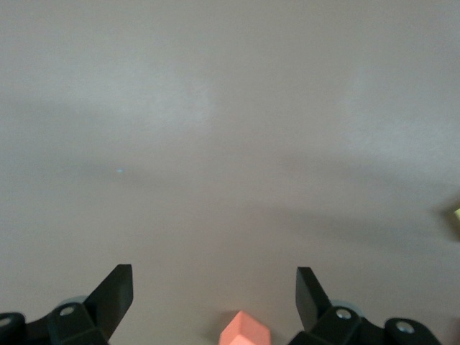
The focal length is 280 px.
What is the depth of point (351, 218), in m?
0.439
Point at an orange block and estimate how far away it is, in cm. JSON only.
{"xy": [244, 331], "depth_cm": 43.5}
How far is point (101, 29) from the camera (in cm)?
42.7
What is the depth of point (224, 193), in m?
0.450
